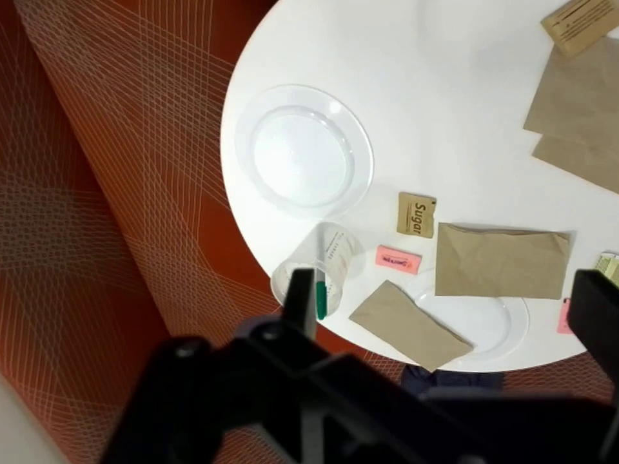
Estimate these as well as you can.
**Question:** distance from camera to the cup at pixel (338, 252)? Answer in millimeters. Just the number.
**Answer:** 654

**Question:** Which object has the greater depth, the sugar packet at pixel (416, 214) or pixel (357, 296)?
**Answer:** pixel (357, 296)

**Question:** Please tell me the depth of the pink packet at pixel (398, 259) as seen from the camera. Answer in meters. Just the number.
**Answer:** 0.659

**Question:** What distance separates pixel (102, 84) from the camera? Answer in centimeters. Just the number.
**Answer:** 105.5

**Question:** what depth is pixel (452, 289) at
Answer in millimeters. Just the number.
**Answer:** 653

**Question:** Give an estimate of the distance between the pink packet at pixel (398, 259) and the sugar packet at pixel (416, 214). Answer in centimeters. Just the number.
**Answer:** 8.1

